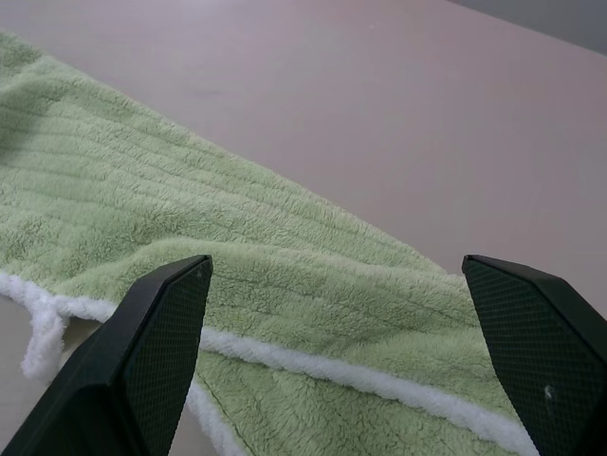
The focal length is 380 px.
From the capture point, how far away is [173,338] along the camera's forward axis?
74mm

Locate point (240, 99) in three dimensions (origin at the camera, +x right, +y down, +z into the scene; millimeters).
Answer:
(-40, -88, 256)

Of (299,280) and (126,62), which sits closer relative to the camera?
(299,280)

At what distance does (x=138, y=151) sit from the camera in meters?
0.21

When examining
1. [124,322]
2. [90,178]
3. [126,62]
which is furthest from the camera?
[126,62]

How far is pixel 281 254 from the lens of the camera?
15.8cm

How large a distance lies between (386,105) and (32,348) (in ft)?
0.78

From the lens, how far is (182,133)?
8.70 inches

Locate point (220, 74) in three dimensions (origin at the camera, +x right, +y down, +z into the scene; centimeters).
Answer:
(-5.7, -11.2, 27.3)

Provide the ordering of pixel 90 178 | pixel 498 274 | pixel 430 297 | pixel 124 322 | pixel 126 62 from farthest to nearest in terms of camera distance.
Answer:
pixel 126 62, pixel 90 178, pixel 430 297, pixel 498 274, pixel 124 322

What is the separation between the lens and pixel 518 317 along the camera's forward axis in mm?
77

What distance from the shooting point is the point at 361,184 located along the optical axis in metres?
0.22

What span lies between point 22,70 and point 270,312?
0.782ft

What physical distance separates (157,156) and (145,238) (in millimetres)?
57

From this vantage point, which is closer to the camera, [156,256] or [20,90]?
[156,256]

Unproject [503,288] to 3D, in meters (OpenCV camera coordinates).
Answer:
(0.045, 0.014, 0.083)

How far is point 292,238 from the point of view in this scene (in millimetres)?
186

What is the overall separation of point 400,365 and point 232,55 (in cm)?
25.5

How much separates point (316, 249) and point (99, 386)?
137mm

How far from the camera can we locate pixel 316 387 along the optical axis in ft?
0.47

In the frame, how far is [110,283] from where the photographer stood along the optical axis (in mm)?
158

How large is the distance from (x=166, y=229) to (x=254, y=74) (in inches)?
5.97

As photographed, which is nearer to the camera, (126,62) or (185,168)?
(185,168)
